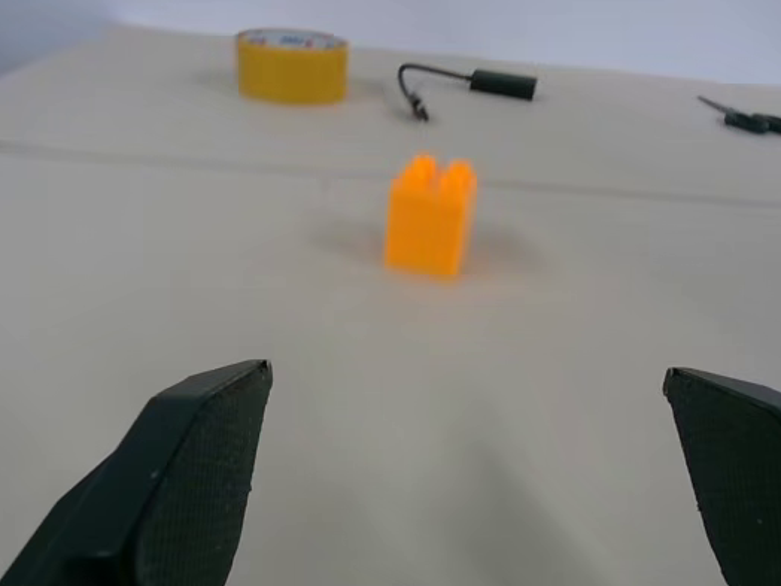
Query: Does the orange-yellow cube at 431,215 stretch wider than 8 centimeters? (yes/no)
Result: no
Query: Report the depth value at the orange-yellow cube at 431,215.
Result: I'd say 23.2 centimeters.
